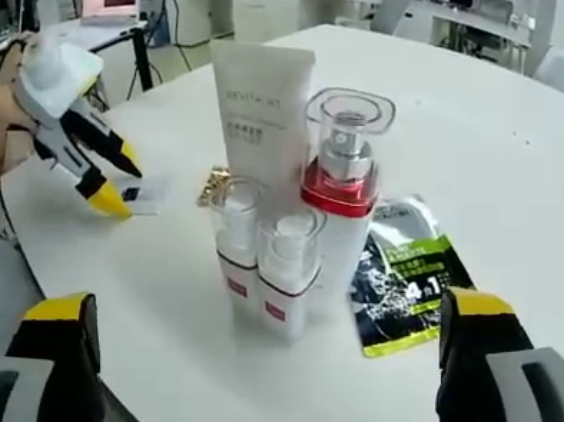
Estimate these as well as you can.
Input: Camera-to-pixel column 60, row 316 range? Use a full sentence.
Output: The distance between the camera and pixel column 60, row 316 comes out to 7.6 cm.
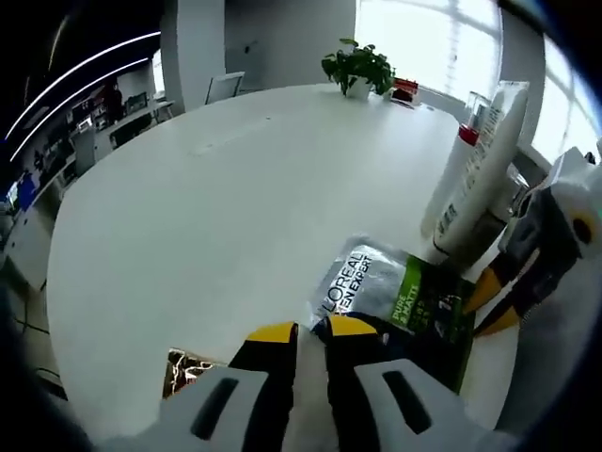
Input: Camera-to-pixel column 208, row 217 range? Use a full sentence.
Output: The distance between the camera and pixel column 208, row 217 comes out to 21.6 cm.
